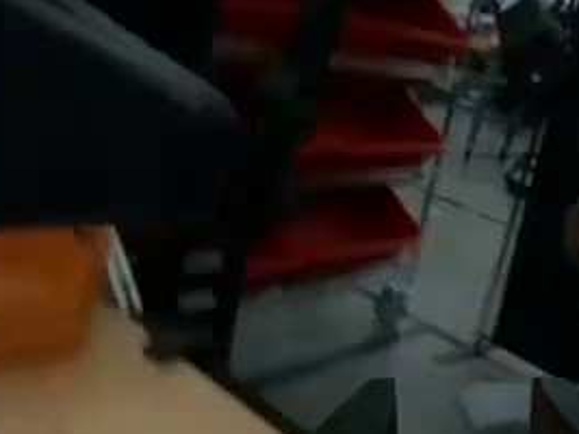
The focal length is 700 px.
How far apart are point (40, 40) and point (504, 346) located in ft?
8.333

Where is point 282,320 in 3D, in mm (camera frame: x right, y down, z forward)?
(-16, 363, 2474)

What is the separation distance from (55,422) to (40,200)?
0.389m

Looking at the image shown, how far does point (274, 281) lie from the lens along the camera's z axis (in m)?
2.131

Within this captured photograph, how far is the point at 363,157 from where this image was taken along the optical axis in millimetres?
2135

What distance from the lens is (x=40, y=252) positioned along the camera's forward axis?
56.1 cm

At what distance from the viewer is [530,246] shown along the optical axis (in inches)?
91.11

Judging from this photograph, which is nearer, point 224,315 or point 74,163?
point 74,163

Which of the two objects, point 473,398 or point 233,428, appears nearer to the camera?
point 233,428

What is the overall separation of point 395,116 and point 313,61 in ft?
5.363

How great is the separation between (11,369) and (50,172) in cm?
43.7

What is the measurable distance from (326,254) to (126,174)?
2141 millimetres

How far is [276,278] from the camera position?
83.73 inches

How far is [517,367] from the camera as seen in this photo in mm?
2392

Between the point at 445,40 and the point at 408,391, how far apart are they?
1.098 metres

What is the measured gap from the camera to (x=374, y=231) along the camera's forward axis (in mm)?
2392

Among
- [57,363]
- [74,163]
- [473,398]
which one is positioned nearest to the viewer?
[74,163]

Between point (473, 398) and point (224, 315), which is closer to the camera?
point (224, 315)

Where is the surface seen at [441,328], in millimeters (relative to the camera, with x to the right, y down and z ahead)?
(587, 428, 2631)

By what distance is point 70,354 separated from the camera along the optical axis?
0.491 m

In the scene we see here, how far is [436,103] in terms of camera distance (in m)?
2.419

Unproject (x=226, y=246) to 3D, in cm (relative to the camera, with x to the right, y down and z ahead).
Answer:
(-6.4, 3.2, 76.5)

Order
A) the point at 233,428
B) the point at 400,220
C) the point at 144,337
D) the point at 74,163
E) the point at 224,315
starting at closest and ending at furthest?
1. the point at 74,163
2. the point at 233,428
3. the point at 144,337
4. the point at 224,315
5. the point at 400,220
